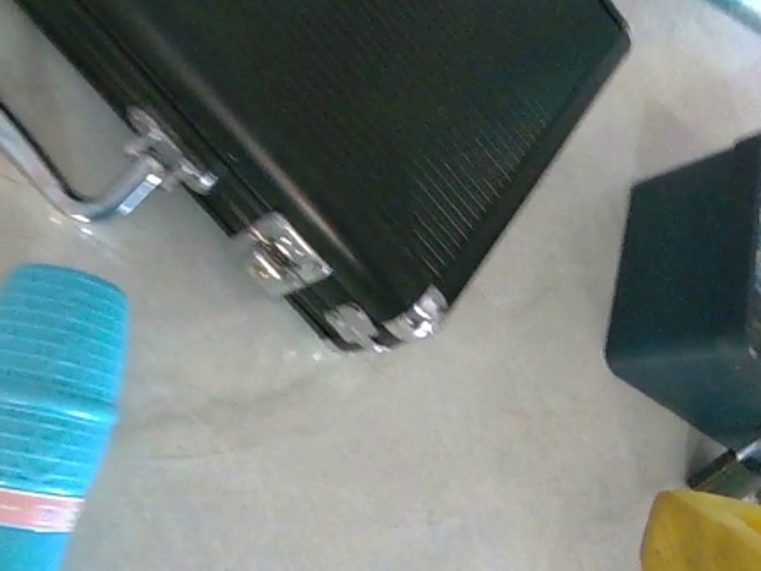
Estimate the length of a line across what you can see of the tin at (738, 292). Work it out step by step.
True size ≈ 16.1 cm
Opposite edges: (738, 141), (738, 446)
Apparent size = 446 - 141 = 305 px
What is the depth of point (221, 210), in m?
0.242
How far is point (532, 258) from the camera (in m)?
0.345
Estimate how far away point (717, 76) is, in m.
0.479
